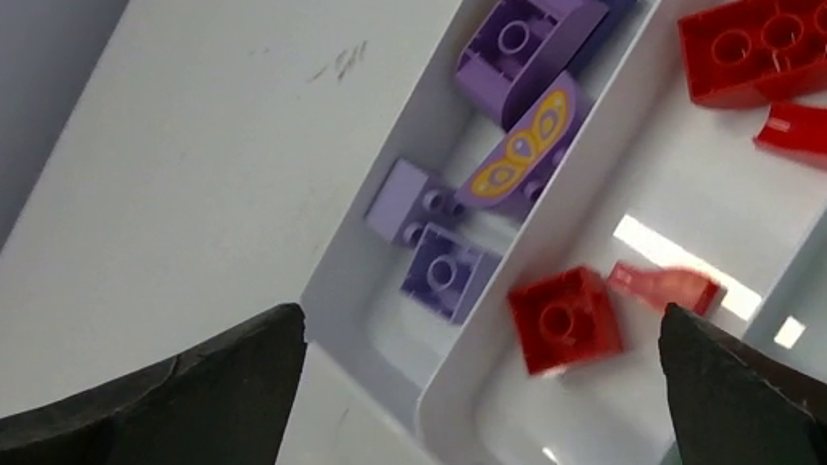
[request] would sliding the small red brick at (565, 322) to the right take it further from the gripper?
(1) Yes
(2) No
[reply] (1) Yes
[request] Does forward motion of 0.059 m put the gripper's fingertips on the near side of the point level with the small red brick at (565, 322)?
(1) No
(2) Yes
[reply] (1) No
